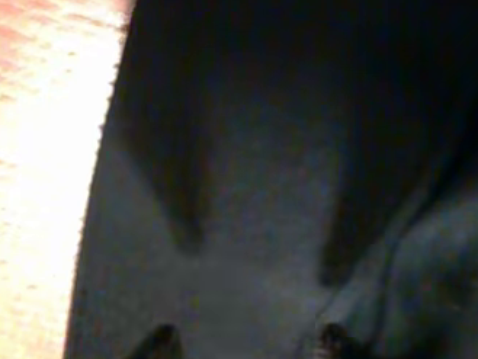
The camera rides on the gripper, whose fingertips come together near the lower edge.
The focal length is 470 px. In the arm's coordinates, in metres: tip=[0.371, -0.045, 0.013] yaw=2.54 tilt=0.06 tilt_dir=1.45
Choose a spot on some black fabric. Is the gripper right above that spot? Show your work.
Black fabric: pixel (406, 159)
Where the gripper would land: (243, 285)
Gap right in the picture ≈ 0.032 m
Gap up in the picture ≈ 0.034 m
Picture right, in the arm's axes = (cos(yaw), sin(yaw)) = (cos(2.54), sin(2.54)) = (-0.824, 0.566)
Picture up, in the arm's axes = (-sin(yaw), cos(yaw)) = (-0.566, -0.824)
Move = gap right × picture right + gap up × picture up = 0.032 × (-0.824, 0.566) + 0.034 × (-0.566, -0.824) = (-0.046, -0.010) m
Target = tip + move = (0.371, -0.045) + (-0.046, -0.010) = (0.325, -0.055) m
Distance to move = √((-0.046)² + (-0.010)²) = 0.047 m
Lined up (within 0.02 m)? 0.047 ≥ 0.02, so no
